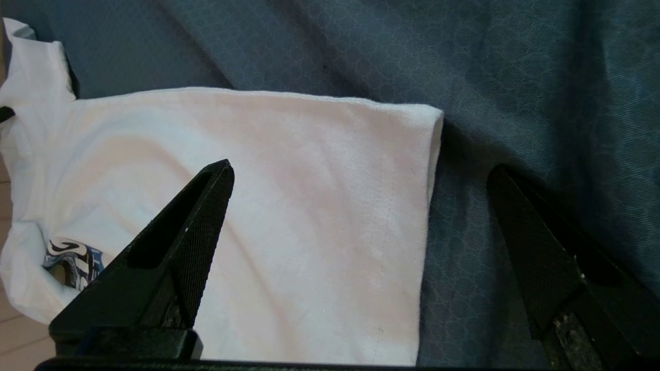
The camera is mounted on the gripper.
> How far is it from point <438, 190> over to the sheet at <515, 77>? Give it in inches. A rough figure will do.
approximately 2 inches
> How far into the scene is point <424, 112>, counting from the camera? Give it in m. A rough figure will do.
approximately 0.12 metres
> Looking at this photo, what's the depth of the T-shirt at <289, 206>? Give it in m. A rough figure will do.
approximately 0.18 metres
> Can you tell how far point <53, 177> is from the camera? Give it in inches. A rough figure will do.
approximately 15 inches
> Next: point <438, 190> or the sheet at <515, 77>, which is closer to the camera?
the sheet at <515, 77>
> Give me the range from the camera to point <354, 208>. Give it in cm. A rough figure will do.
approximately 15 centimetres
